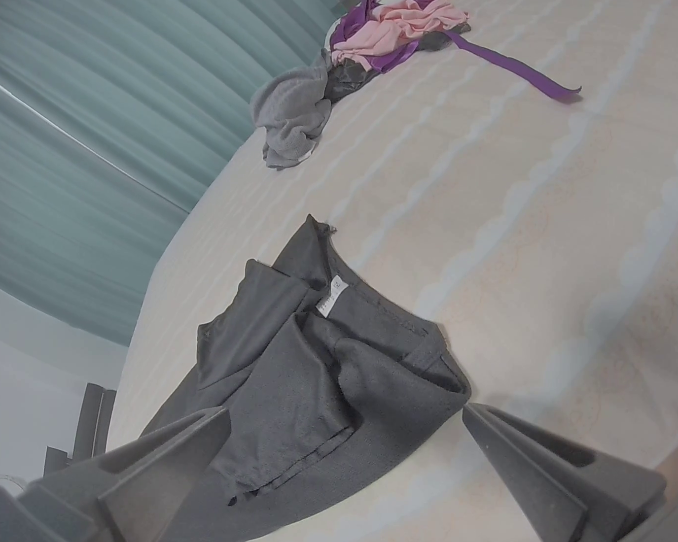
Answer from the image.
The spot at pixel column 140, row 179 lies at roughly 1317 millimetres from the camera.
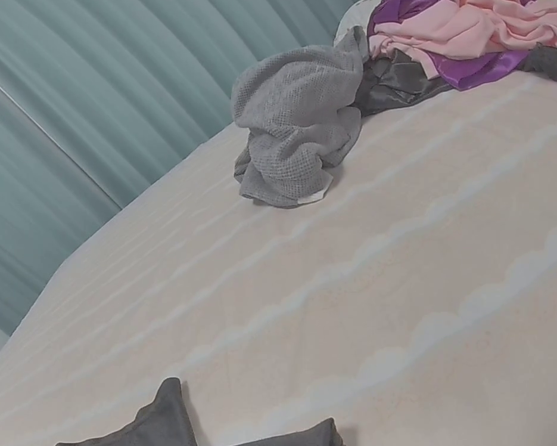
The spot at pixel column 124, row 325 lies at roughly 312 millimetres from the camera.
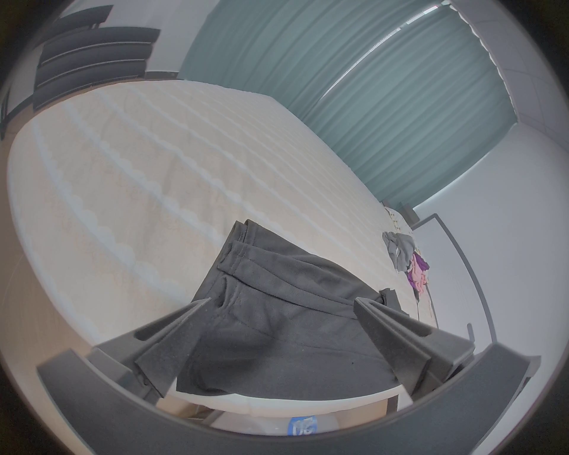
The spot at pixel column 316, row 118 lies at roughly 1296 millimetres from the camera.
